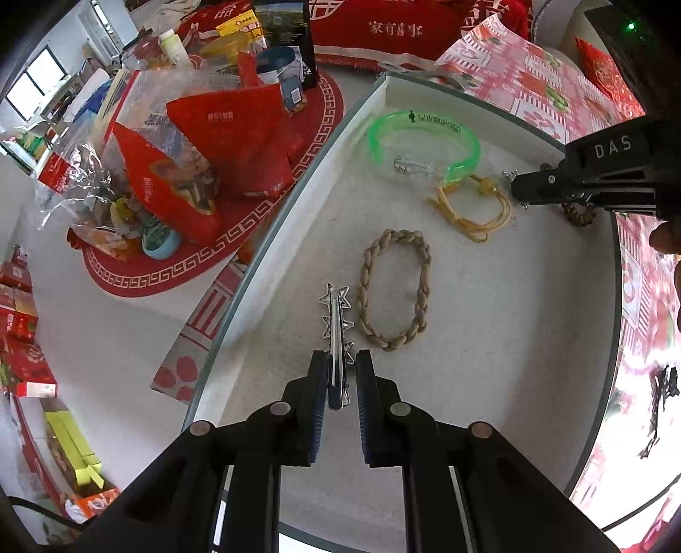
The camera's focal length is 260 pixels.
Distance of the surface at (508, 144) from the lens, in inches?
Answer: 6.2
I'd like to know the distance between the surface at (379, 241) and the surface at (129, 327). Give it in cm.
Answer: 48.6
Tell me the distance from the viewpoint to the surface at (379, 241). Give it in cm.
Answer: 14.2
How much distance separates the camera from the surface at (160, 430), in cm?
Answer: 32.6
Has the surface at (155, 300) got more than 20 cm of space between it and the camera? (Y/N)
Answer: Y
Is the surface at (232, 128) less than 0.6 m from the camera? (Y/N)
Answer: Y
